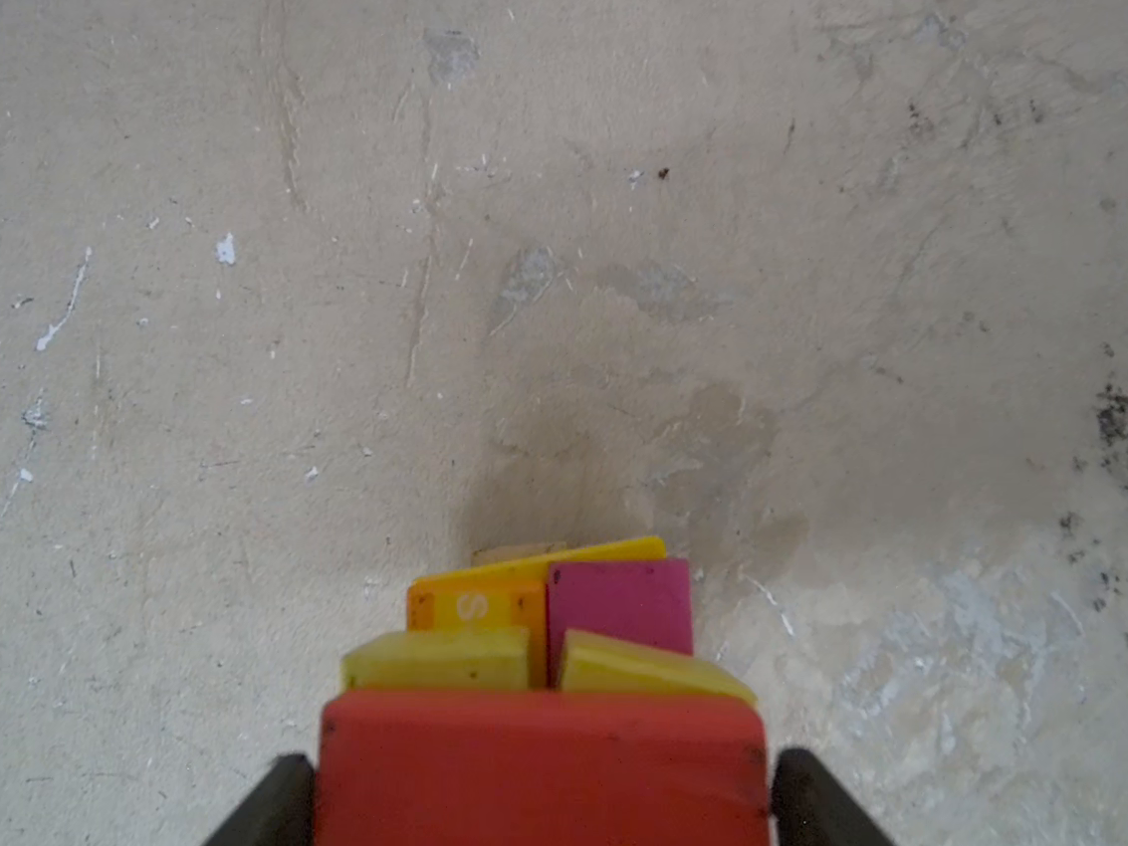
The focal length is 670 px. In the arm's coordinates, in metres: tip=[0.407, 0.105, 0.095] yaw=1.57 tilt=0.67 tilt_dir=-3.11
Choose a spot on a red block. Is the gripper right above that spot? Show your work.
Red block: pixel (539, 830)
Spot straight below the gripper: (533, 794)
Error right in the image ≈ 0.001 m
Error up in the image ≈ 0.000 m
Image right, in the arm's axes = (cos(yaw), sin(yaw)) = (cos(1.57), sin(1.57)) = (0.001, 1.000)
Image up, in the arm's axes = (-sin(yaw), cos(yaw)) = (-1.000, 0.001)
Move = error right * image right + error up * image up = 0.001 * (0.001, 1.000) + 0.000 * (-1.000, 0.001) = (0.000, 0.001) m
Target = tip + move = (0.407, 0.105) + (0.000, 0.001) = (0.407, 0.106) m
Length of the move = sqrt(0.000^2 + 0.001^2) = 0.001 m
Lined up (within 0.02 m)? 0.001 < 0.02, so yes
